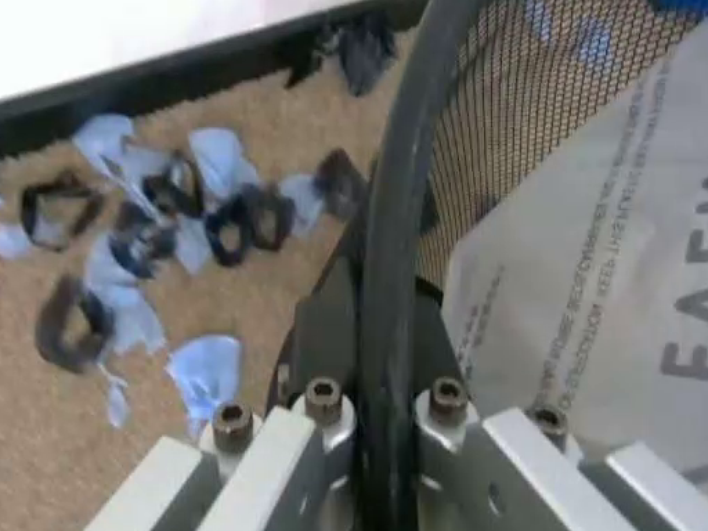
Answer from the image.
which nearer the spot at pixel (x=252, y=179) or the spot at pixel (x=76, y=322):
The spot at pixel (x=76, y=322).
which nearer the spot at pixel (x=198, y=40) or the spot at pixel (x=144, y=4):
The spot at pixel (x=144, y=4).
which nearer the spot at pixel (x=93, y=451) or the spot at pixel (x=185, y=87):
The spot at pixel (x=93, y=451).
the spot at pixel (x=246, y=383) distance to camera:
396 millimetres.
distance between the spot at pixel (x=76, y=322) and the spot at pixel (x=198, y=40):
214 millimetres.
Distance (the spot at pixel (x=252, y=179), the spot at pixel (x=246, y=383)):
151 millimetres.
